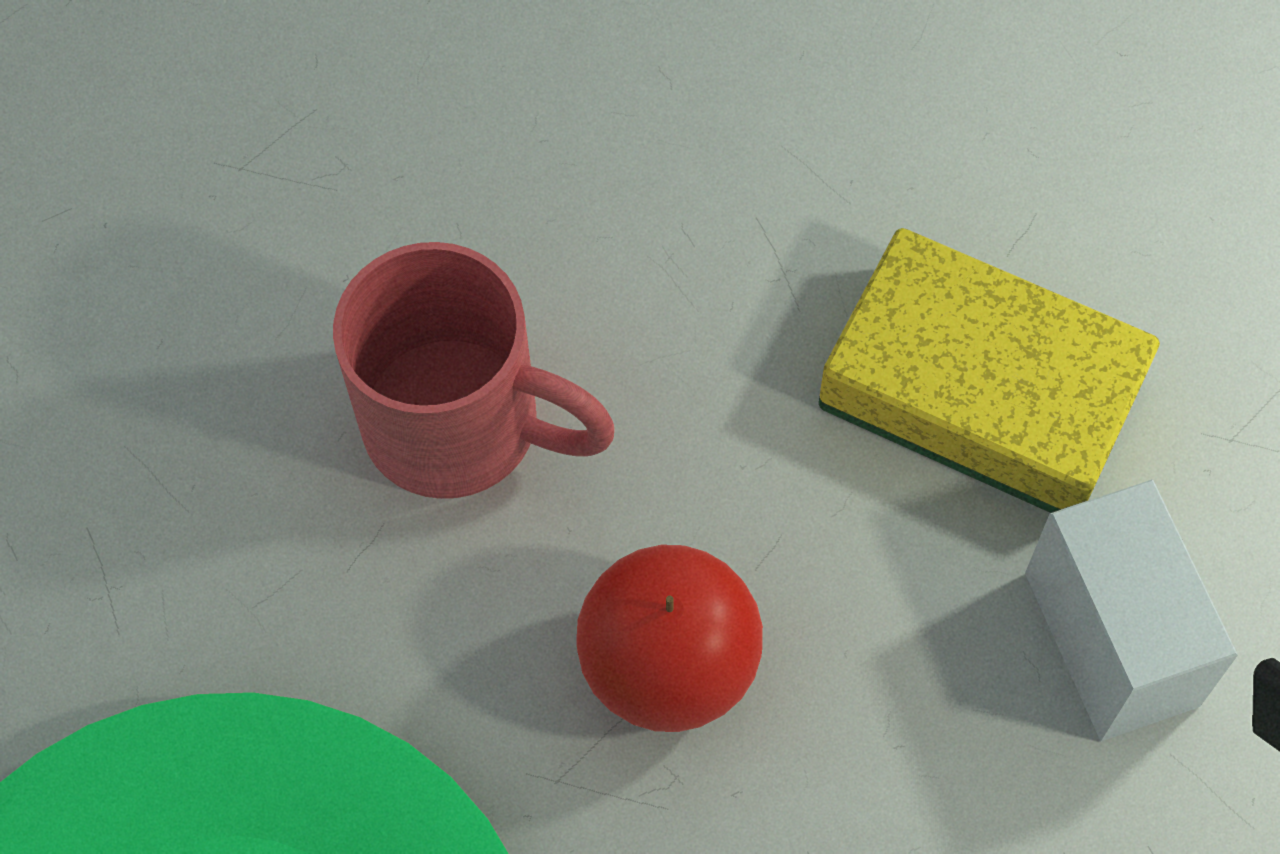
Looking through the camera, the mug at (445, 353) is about 87.3 cm away.
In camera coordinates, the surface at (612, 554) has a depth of 84.2 cm.
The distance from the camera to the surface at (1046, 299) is 84.7 cm.
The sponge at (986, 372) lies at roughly 83.4 cm from the camera.
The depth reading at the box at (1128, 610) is 76.6 cm.
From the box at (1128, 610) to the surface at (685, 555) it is 15.5 cm.
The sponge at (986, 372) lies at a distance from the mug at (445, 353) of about 21.1 cm.
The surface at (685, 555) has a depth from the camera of 78.4 cm.
